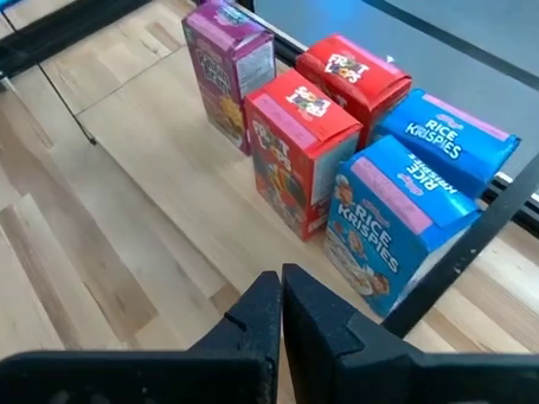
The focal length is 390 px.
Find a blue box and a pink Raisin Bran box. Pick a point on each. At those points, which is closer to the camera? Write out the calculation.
Blue box: pixel (462, 146), depth: about 21.9 cm
Pink Raisin Bran box: pixel (230, 43), depth: about 29.5 cm
Depths: 21.9 < 29.5
Answer: blue box
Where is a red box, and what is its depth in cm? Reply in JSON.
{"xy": [303, 132], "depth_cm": 24.5}
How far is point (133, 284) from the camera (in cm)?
38.6
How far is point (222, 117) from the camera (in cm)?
38.7
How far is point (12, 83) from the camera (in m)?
0.573
